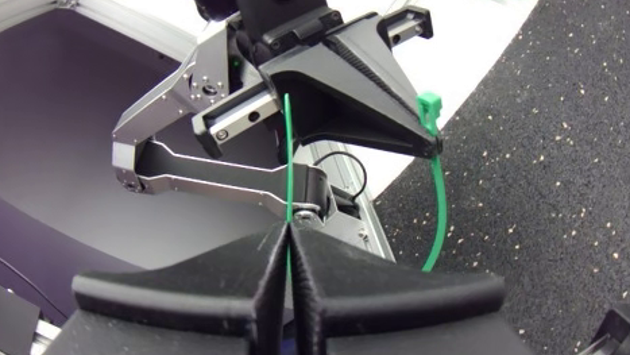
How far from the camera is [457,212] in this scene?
37.0 cm

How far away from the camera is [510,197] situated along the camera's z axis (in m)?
0.31

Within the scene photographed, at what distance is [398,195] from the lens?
0.47 m

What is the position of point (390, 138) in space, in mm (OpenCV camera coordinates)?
(33, -17, 130)

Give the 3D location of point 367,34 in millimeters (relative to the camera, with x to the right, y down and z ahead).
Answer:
(27, -70, 138)

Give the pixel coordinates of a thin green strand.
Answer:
[289,150]

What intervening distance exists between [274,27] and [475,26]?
1.523 feet

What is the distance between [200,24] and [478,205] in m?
0.68

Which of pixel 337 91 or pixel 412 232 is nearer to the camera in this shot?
pixel 337 91

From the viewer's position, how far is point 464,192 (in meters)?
0.37

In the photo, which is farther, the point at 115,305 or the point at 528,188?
the point at 528,188

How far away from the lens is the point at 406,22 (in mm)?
173

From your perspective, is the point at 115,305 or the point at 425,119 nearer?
the point at 115,305

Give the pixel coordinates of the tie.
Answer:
(440, 209)

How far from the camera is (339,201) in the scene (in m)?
0.48

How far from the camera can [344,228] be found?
474mm

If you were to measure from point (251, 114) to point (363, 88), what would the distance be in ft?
0.22

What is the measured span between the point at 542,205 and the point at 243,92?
32.4 cm

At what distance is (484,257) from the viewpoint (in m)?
0.31
